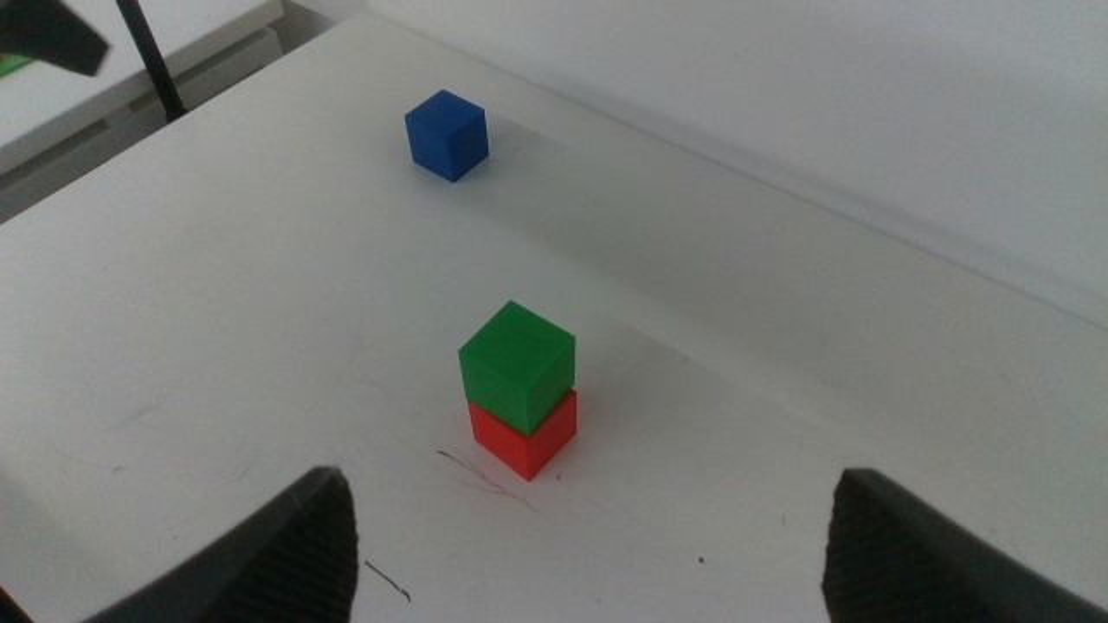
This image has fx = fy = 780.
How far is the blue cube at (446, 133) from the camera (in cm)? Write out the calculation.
Real size ≈ 7.7 cm
Edge pixels: (414, 160), (481, 107)
Size in pixels = √((481 - 414)² + (160 - 107)²) = 85 px
Distance = focal length · real size / size in pixels = 780 · 7.7 / 85 = 70.7 cm
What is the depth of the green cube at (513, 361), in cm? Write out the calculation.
Real size ≈ 6.5 cm
Edge pixels: (478, 331), (558, 400)
Size in pixels = √((558 - 478)² + (400 - 331)²) = 106 px
Distance = focal length · real size / size in pixels = 780 · 6.5 / 106 = 47.8 cm
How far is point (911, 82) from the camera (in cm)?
56.3
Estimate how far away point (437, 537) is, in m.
0.485
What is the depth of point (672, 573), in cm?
46.9
